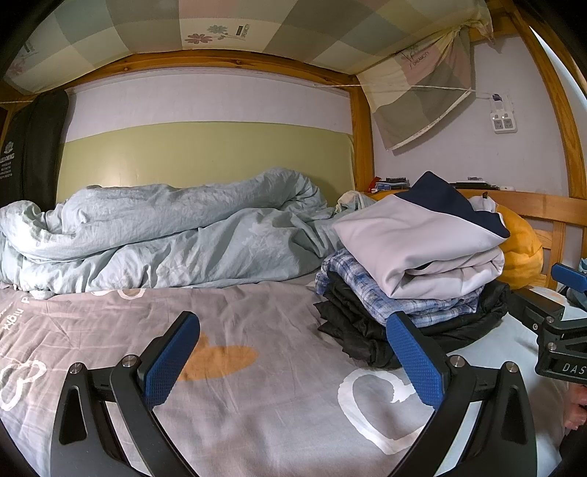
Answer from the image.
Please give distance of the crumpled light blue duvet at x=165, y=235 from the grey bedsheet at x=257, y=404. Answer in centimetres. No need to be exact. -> About 46 centimetres apart.
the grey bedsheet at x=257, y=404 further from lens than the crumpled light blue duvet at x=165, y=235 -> No.
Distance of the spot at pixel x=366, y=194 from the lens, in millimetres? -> 1057 millimetres or so.
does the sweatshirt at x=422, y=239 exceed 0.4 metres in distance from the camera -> No.
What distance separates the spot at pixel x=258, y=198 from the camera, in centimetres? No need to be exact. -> Around 66 centimetres.
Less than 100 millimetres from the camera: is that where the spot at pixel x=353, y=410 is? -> No.
